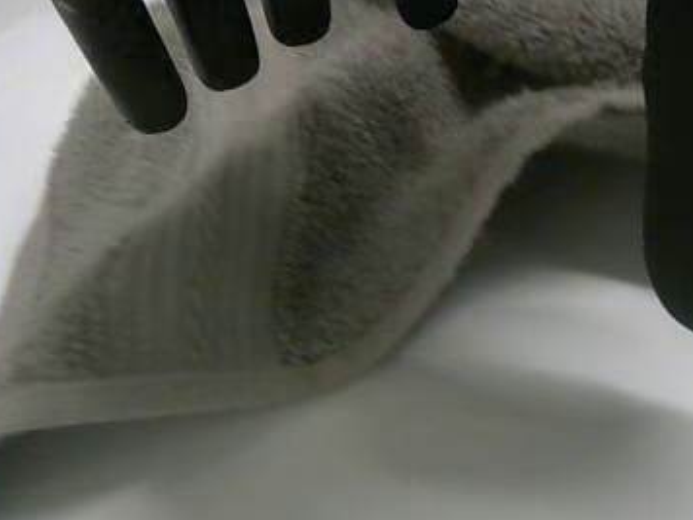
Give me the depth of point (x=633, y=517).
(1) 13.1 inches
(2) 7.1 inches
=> 2
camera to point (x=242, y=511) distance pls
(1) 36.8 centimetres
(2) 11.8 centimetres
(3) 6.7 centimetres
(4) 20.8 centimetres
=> 4
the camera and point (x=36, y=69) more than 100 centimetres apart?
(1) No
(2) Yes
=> 1
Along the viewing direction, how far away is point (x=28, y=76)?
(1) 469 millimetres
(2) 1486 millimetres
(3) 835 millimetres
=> 1
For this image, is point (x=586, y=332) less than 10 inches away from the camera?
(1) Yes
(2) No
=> 1
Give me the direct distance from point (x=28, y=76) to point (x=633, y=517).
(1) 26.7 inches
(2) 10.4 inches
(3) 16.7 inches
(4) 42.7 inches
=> 3
